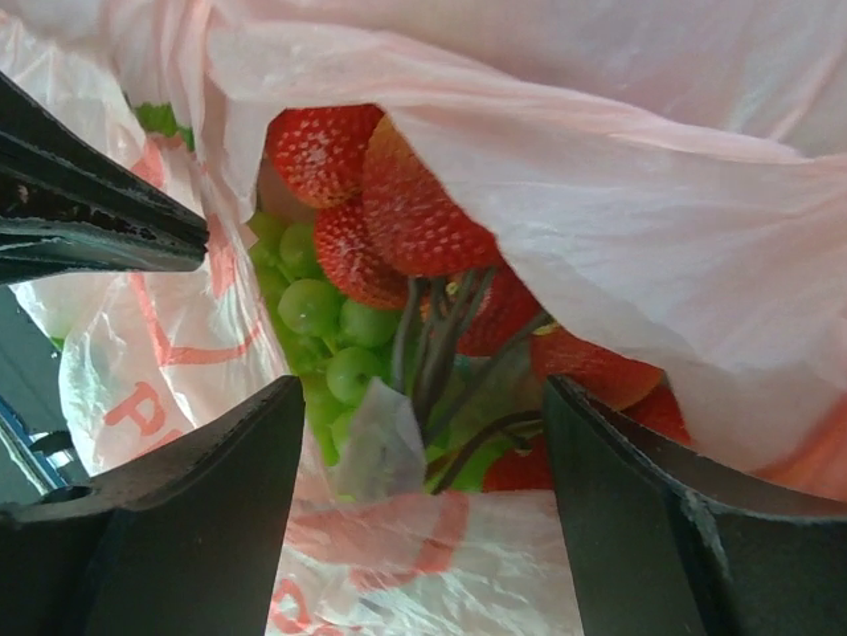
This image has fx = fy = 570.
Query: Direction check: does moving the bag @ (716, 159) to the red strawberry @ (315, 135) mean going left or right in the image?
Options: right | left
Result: left
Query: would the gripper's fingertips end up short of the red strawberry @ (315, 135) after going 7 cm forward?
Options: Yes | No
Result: No
